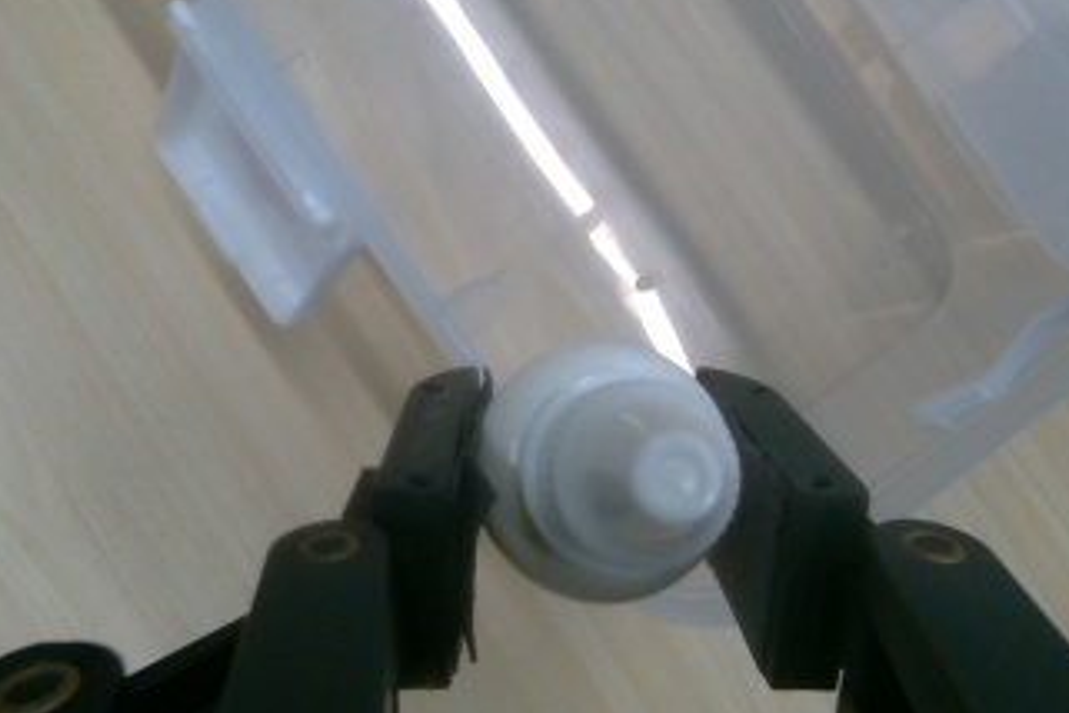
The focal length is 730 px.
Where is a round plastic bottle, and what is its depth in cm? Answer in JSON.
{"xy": [607, 471], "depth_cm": 7.8}
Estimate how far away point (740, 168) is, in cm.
26.9
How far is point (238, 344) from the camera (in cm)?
25.7
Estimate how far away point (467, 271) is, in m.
0.26
